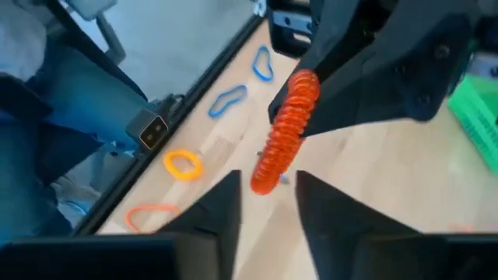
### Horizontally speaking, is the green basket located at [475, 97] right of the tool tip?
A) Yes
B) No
A

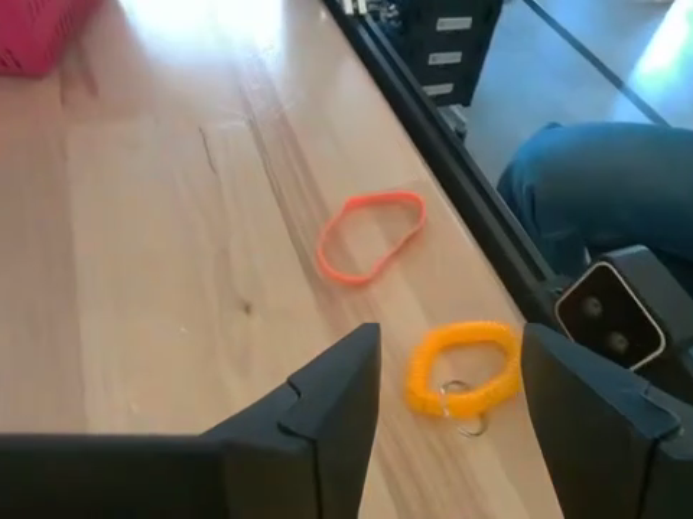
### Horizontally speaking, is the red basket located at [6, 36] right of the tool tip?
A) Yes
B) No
B

